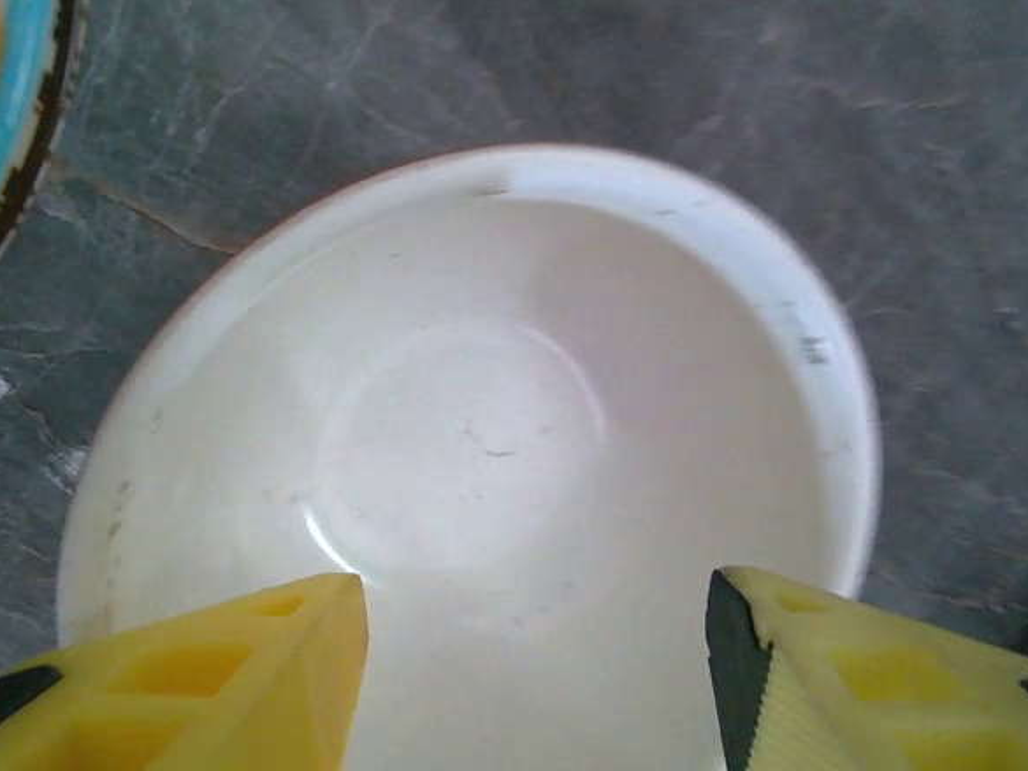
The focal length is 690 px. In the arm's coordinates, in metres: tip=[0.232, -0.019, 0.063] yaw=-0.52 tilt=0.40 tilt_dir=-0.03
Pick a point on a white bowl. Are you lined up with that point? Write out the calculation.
White bowl: at (522, 385)
Spot straight below the gripper: (440, 460)
Error right in the picture ≈ 0.018 m
Error up in the picture ≈ 0.014 m
Picture right, in the arm's axes = (cos(yaw), sin(yaw)) = (cos(-0.52), sin(-0.52)) = (0.868, -0.497)
Picture up, in the arm's axes = (-sin(yaw), cos(yaw)) = (0.497, 0.868)
Move = error right * picture right + error up * picture up = 0.018 * (0.868, -0.497) + 0.014 * (0.497, 0.868) = (0.023, 0.003) m
Goal = tip + move = (0.232, -0.019) + (0.023, 0.003) = (0.255, -0.016) m
Distance to move = sqrt(0.023^2 + 0.003^2) = 0.023 m
Lined up (within 0.02 m)? 0.023 >= 0.02, so no
